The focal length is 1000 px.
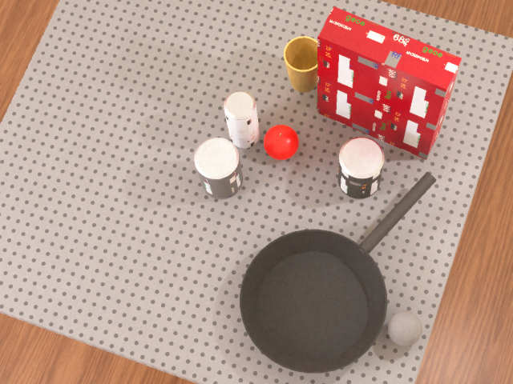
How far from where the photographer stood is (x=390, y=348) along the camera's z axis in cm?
163.4

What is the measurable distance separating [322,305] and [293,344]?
0.08 m

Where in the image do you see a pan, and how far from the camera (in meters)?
(319, 294), 1.667 meters

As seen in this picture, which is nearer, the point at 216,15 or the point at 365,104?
the point at 365,104

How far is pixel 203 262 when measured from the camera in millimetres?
1701

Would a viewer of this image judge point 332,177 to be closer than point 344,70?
No

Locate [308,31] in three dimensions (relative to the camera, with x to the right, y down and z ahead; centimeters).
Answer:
(9.5, -29.5, 183.8)

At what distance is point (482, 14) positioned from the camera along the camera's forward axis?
2.73 metres

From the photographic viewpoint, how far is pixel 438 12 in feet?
8.98

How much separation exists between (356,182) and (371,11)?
0.38 meters

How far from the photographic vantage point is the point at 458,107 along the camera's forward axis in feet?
5.81

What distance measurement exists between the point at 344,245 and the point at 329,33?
14.33 inches

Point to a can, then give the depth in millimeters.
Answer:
(242,119), 1644 millimeters

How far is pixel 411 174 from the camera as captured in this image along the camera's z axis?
1.73 metres

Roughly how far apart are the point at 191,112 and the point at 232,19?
0.20 metres

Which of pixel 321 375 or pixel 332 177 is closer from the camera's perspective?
pixel 321 375

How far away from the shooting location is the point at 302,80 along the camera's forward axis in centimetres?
173.6

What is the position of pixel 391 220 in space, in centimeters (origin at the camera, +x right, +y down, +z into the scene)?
(22.3, 4.7, 164.8)

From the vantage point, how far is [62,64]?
184.3 cm
